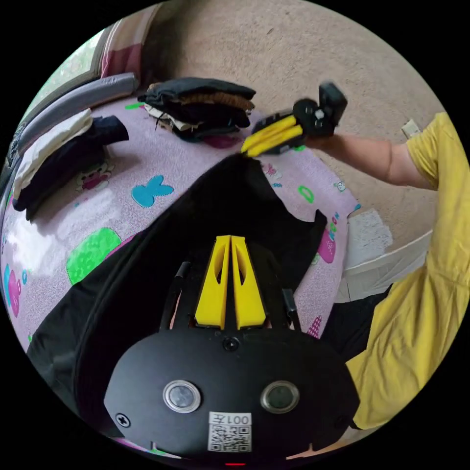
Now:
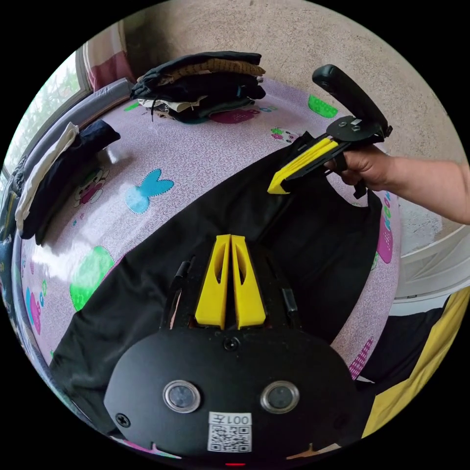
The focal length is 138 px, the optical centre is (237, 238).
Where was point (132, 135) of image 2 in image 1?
[136, 138]
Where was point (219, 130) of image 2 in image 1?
[209, 152]
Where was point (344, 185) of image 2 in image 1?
[297, 205]
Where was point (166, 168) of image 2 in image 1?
[167, 176]
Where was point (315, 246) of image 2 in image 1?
[268, 243]
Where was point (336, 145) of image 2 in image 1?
moved
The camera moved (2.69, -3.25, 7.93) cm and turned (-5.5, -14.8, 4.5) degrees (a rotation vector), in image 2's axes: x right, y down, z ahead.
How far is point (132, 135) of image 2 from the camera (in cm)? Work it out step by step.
In image 1: (136, 138)
Lens distortion: too large to triangulate
Estimated depth ≈ 23.0 cm
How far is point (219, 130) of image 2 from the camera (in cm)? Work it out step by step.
In image 1: (209, 152)
Lens distortion: too large to triangulate
Estimated depth ≈ 24.2 cm
